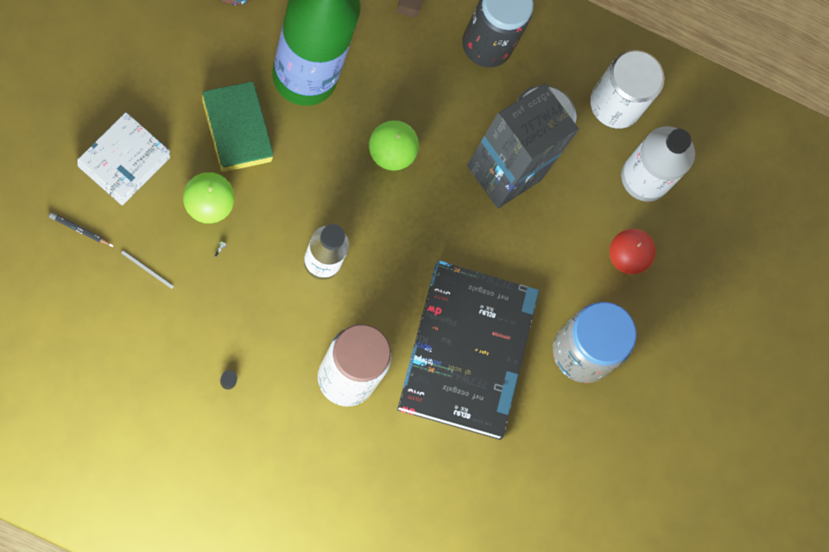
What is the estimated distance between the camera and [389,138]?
7.707 ft

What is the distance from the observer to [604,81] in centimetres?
239.6

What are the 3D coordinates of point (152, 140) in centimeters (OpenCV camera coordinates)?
(-33.7, -17.5, 232.8)

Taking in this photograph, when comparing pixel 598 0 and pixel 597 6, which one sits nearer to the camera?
pixel 597 6

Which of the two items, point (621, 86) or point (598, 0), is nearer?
point (621, 86)

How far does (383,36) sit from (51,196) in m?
0.496

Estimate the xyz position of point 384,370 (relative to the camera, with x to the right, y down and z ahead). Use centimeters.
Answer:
(-3.6, 11.4, 217.3)

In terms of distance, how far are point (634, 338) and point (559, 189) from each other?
0.866 ft

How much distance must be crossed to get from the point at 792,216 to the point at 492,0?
0.520m

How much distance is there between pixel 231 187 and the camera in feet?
7.597

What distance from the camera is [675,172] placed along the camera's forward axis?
2343 millimetres

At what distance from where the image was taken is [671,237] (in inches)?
96.07

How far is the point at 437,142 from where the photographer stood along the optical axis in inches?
95.34

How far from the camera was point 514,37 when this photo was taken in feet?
7.750

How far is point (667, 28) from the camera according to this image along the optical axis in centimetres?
340.1

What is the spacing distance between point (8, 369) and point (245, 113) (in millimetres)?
450
